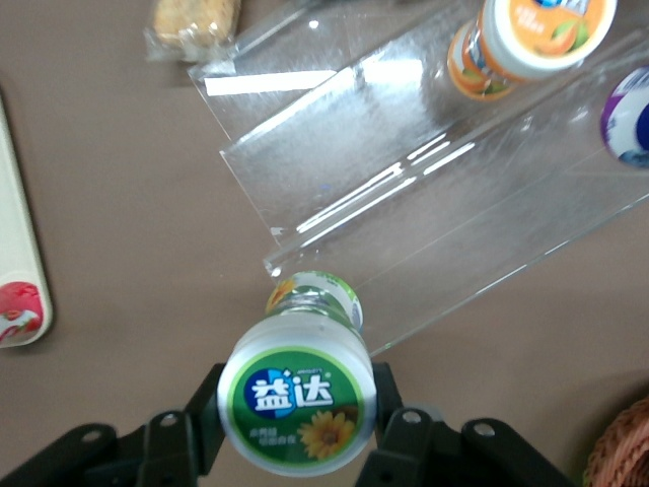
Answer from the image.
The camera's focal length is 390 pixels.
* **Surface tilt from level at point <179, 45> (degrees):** 40°
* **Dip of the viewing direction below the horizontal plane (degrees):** 81°
